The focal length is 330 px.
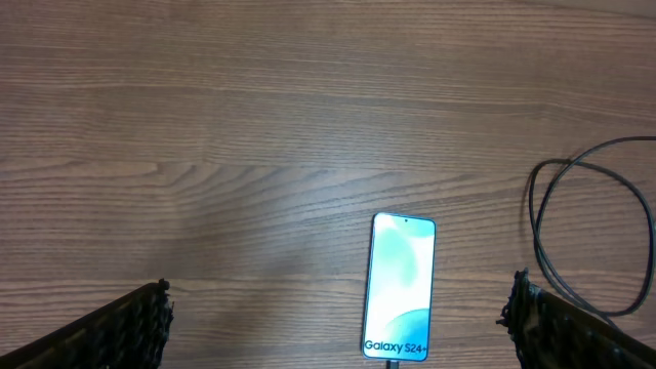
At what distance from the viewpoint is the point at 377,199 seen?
15.52 inches

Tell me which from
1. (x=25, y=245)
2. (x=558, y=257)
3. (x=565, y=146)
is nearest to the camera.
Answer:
(x=25, y=245)

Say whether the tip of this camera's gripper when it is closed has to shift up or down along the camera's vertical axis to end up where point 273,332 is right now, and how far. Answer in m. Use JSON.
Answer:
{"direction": "down", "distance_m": 0.123}

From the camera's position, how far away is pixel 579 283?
419 mm

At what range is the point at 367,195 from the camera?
0.393 meters

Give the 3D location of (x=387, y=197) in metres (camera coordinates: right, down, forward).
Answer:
(0.070, 0.014, 0.397)

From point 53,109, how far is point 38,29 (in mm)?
94

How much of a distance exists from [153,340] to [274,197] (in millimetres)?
293

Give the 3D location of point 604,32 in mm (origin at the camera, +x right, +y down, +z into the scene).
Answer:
(408, -227, 489)

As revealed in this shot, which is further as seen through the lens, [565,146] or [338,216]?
[565,146]

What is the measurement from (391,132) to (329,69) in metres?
0.109

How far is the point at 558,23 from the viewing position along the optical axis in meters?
0.478

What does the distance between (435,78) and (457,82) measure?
0.032m

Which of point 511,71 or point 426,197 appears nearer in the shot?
point 426,197

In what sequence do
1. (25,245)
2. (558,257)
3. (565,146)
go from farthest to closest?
(565,146)
(558,257)
(25,245)

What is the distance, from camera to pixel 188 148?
14.53 inches

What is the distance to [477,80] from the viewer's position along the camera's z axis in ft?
1.450

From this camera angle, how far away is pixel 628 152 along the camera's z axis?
462 millimetres

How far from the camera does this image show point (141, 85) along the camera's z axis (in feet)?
1.219

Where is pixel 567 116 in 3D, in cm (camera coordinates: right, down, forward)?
(32.9, -9.5, 45.6)

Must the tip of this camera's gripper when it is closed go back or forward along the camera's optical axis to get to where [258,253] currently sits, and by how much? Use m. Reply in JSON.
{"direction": "forward", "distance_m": 0.268}

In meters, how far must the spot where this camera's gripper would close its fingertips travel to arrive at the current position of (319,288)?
0.284

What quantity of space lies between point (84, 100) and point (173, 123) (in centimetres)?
9.6

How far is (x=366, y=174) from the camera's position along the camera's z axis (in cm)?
39.7

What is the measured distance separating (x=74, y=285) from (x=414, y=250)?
1.174ft

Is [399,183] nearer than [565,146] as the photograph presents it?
Yes

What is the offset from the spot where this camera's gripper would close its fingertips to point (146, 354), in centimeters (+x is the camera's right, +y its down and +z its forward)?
(-4.5, 0.9, -1.2)
